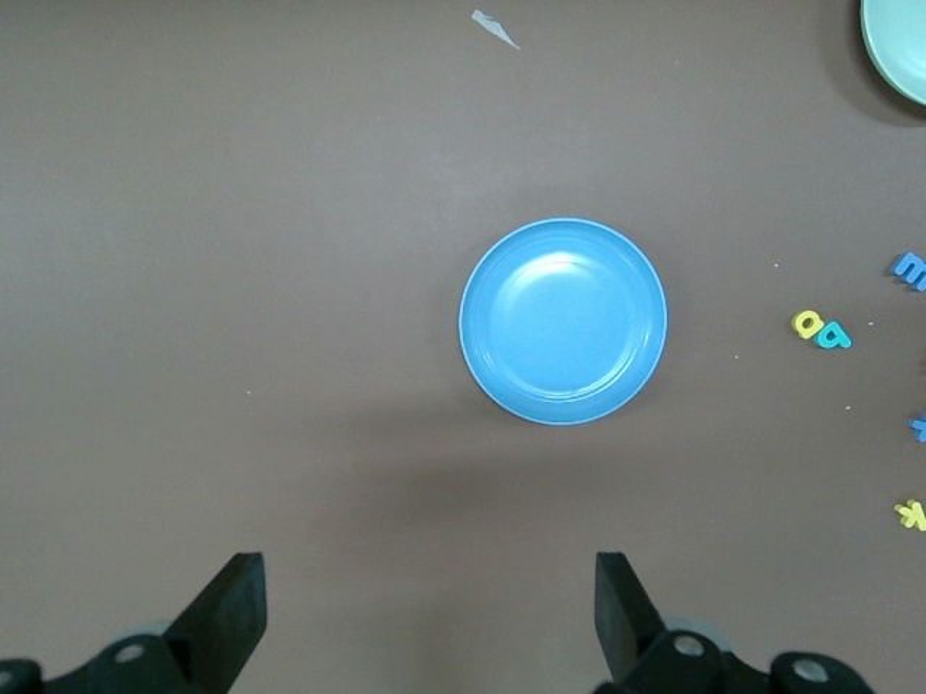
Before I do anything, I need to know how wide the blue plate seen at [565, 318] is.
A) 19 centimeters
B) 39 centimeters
A
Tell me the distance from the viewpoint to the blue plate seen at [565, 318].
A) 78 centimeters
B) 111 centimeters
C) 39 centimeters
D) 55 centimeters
D
